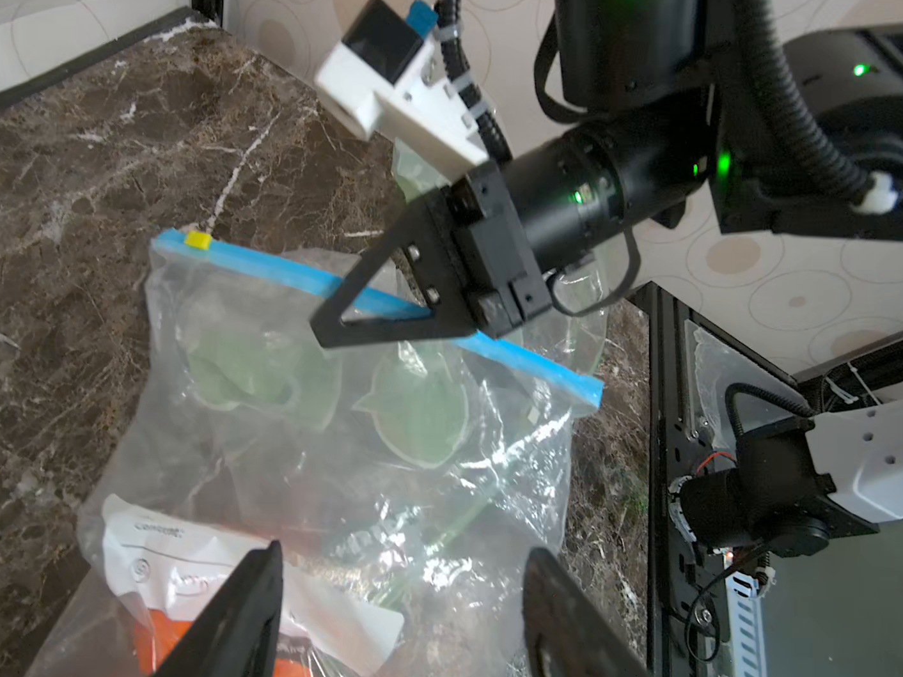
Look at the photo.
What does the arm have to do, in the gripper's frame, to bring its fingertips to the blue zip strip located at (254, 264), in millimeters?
80mm to the left, then 8mm up, then 165mm forward.

